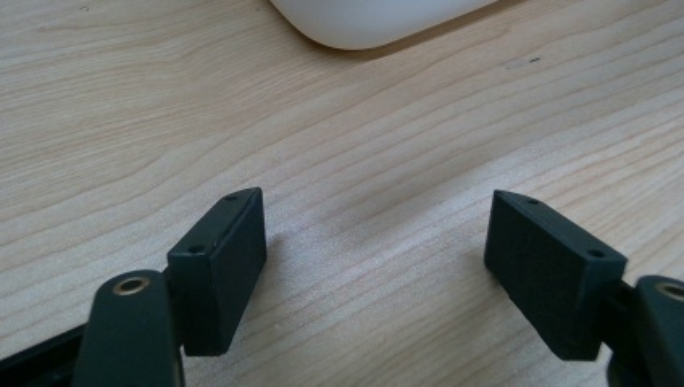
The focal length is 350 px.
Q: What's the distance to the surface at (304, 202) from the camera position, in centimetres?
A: around 11.6 centimetres
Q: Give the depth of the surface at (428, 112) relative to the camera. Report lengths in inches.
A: around 5.3 inches
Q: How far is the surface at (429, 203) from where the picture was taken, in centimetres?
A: around 11.5 centimetres
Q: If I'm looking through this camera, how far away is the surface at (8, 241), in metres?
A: around 0.108 metres
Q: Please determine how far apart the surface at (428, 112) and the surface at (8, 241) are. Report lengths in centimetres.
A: around 14.7 centimetres
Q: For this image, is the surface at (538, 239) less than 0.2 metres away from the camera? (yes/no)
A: yes
